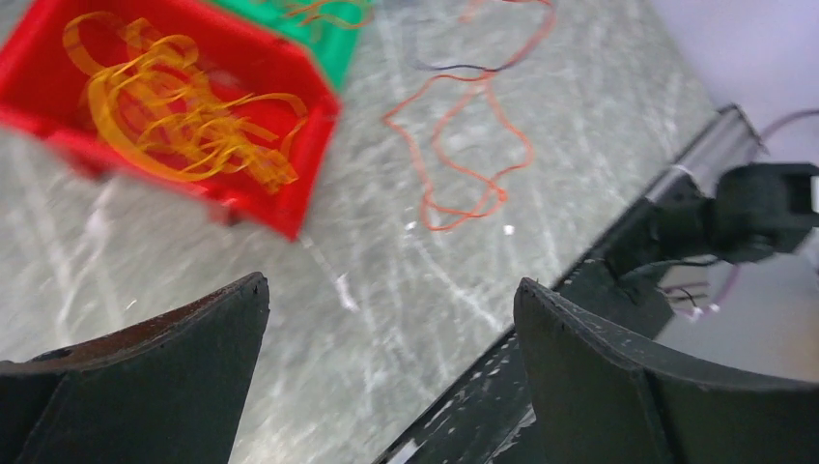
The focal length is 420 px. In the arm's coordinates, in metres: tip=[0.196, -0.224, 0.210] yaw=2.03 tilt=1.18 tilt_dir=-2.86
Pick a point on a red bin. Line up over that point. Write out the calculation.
Red bin: pixel (266, 63)
Going straight down, the gripper lands at: (300, 314)
Offset right in the image ≈ -0.048 m
Offset up in the image ≈ 0.170 m
Image right, in the arm's axes = (cos(yaw), sin(yaw)) = (cos(2.03), sin(2.03)) = (-0.443, 0.896)
Image up, in the arm's axes = (-sin(yaw), cos(yaw)) = (-0.896, -0.443)
Move = offset right × image right + offset up × image up = -0.048 × (-0.443, 0.896) + 0.170 × (-0.896, -0.443) = (-0.131, -0.118) m
New position = tip + move = (0.196, -0.224) + (-0.131, -0.118) = (0.065, -0.342) m
Distance to move = √((-0.131)² + (-0.118)²) = 0.176 m
Lined up before moving (within 0.02 m)? 0.176 ≥ 0.02, so no
